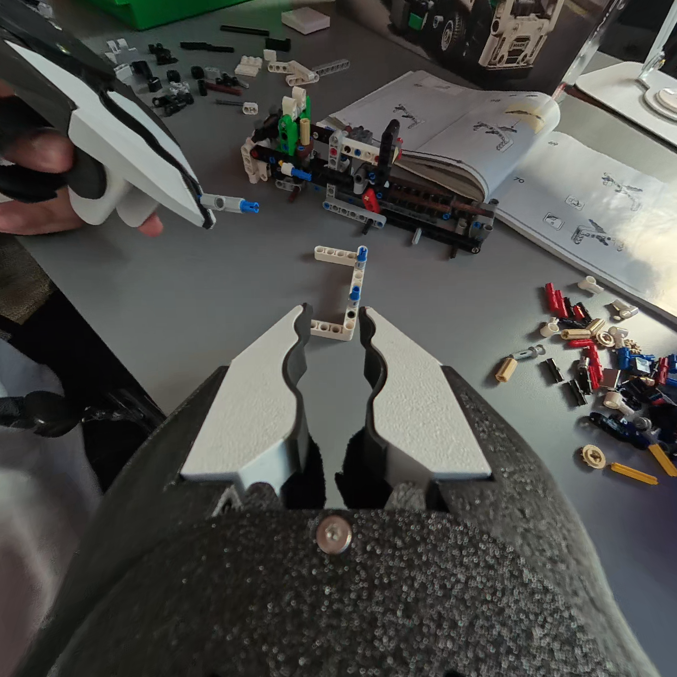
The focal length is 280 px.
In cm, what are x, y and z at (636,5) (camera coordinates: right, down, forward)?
(89.0, -99.3, 84.7)

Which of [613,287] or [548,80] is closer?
[613,287]

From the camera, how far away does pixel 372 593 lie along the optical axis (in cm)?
4.3

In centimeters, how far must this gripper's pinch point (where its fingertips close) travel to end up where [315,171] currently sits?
13.3

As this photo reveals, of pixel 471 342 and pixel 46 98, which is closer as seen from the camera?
pixel 46 98

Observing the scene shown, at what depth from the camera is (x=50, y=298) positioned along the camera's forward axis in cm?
33.5

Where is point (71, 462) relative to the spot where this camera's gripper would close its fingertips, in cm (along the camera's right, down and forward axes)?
(-20.2, 10.9, 6.3)

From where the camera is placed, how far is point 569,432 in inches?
6.86

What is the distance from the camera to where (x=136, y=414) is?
20.8 centimetres

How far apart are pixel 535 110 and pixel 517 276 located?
20.1 centimetres

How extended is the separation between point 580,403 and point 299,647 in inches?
8.42

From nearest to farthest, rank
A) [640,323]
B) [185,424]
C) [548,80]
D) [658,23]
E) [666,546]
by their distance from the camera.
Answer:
[185,424] < [666,546] < [640,323] < [548,80] < [658,23]

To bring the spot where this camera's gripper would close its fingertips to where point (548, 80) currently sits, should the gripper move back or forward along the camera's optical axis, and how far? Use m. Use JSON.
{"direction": "forward", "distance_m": 0.164}

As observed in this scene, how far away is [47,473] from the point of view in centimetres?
19.6

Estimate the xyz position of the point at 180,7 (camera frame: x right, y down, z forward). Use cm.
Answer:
(-20.6, -43.2, 37.1)

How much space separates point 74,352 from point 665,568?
0.481 metres

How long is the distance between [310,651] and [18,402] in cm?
20.5

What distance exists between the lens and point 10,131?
0.424 feet

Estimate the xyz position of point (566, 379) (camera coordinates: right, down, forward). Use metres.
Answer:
(0.153, 0.028, 0.190)

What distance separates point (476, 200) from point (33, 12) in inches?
12.35

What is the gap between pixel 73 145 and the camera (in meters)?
0.144

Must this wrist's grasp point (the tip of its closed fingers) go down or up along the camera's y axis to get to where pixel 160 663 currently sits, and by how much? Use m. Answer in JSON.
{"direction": "down", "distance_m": 0.058}

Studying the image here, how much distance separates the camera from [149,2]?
0.346 metres

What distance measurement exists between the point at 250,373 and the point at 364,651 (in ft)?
0.225

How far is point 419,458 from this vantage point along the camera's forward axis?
0.066 metres

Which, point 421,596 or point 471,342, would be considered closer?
point 421,596

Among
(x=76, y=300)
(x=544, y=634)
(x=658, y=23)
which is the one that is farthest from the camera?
(x=658, y=23)
